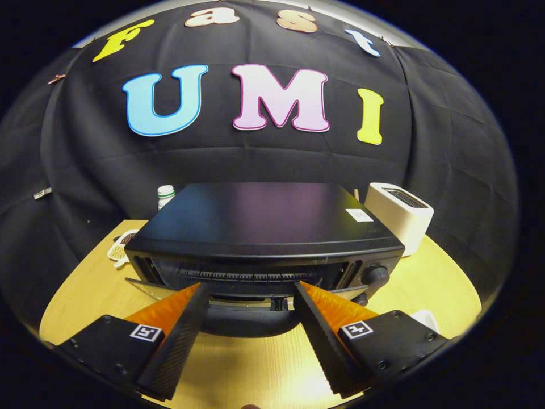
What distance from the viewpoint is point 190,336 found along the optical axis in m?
0.076

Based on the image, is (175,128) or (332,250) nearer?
(332,250)

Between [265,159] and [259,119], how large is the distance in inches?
7.02

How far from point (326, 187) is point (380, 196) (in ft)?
0.768

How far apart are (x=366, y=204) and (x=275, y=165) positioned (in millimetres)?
366

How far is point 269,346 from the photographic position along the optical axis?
0.202m

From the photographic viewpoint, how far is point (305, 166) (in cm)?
72.2

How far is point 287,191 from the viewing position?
0.322 meters

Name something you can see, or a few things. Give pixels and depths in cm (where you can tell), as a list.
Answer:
- white slot toaster (401, 213): 37.7 cm
- black toaster oven (259, 218): 22.8 cm
- green cap (165, 193): 38.6 cm
- wooden table (83, 289)
- dark curved handle (247, 325)

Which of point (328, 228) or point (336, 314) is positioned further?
point (328, 228)

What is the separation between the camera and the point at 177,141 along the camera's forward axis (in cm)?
56.6

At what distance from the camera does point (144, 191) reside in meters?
0.605

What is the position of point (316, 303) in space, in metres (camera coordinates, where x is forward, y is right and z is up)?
(0.105, 0.031, -0.075)

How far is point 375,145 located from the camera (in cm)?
75.4

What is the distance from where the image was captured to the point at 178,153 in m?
0.586

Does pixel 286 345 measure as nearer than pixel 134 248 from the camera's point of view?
No

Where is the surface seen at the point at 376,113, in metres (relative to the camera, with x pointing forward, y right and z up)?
(0.683, 0.507, 0.497)

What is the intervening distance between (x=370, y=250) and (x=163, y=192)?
0.429m
